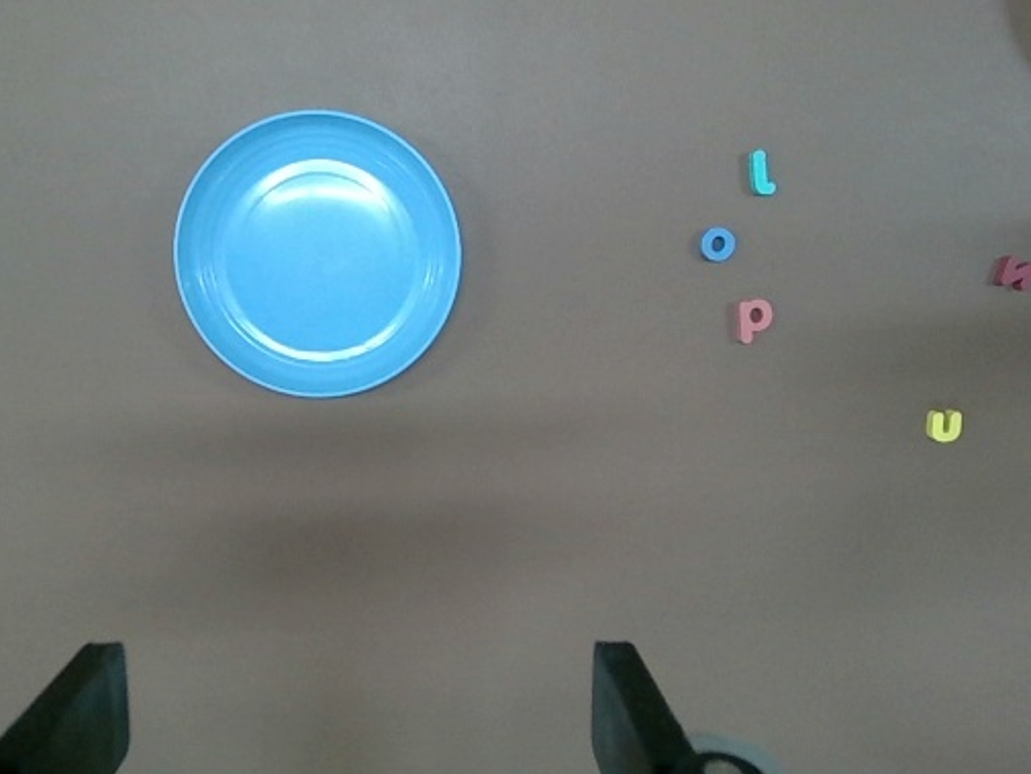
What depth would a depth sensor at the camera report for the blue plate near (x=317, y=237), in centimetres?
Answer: 56.1 cm
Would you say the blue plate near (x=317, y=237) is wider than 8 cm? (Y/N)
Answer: Y
